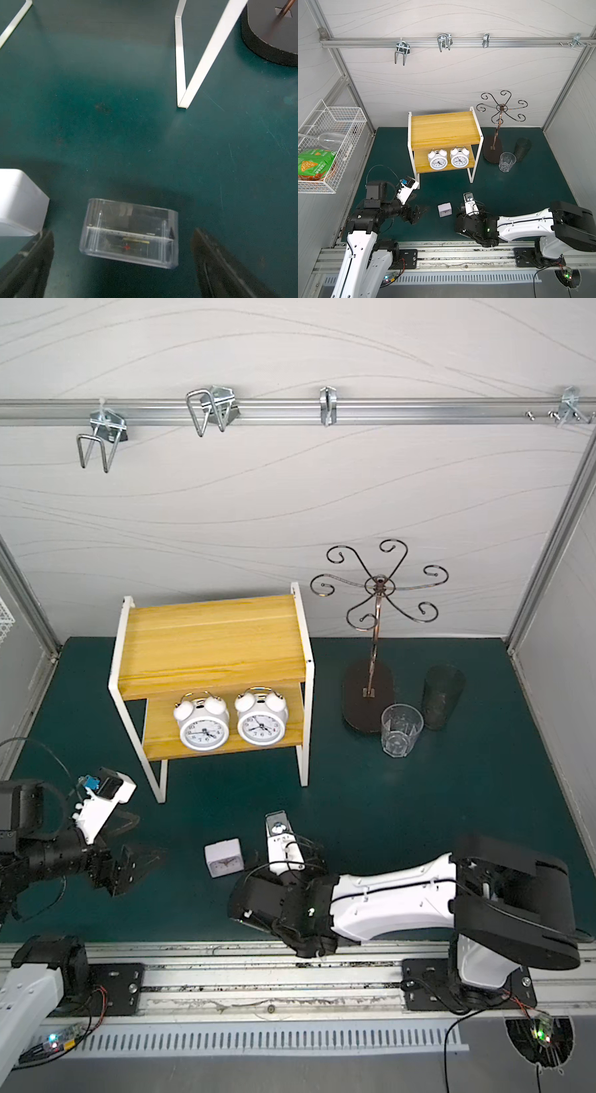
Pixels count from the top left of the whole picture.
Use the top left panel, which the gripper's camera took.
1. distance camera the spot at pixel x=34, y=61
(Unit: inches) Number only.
8.9
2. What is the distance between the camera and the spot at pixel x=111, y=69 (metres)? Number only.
0.246
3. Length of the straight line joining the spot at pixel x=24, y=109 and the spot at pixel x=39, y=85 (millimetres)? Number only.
41
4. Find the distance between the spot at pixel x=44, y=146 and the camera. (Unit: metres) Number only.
0.173
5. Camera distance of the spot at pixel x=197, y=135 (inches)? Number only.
8.7
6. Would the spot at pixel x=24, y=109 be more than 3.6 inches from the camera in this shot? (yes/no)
Yes
